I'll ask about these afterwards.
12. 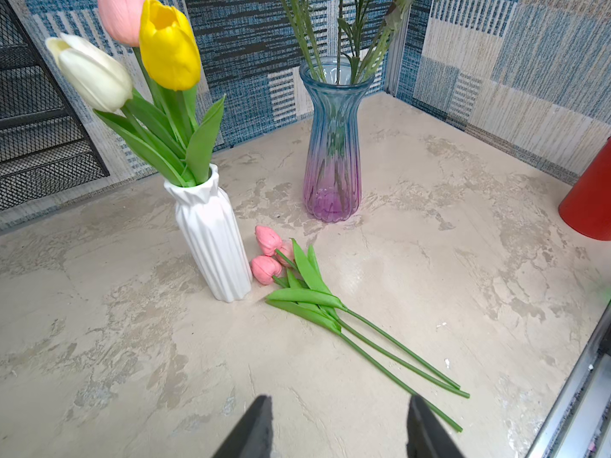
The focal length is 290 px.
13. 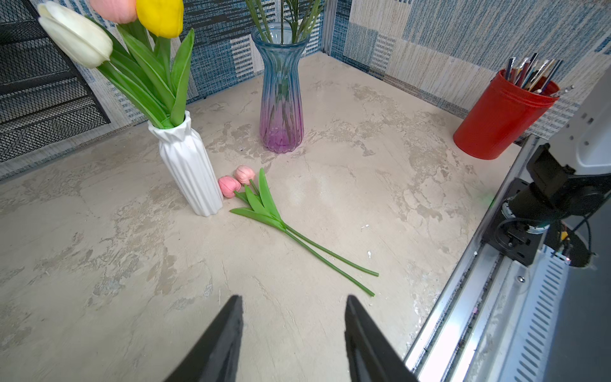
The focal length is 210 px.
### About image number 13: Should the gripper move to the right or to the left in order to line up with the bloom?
left

